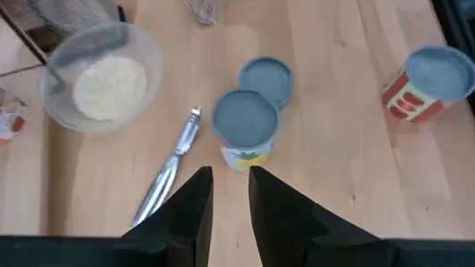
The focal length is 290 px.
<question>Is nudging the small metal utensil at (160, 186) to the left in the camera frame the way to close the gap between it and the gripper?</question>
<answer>no</answer>
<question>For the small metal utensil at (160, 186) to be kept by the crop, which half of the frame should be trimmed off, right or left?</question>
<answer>right</answer>
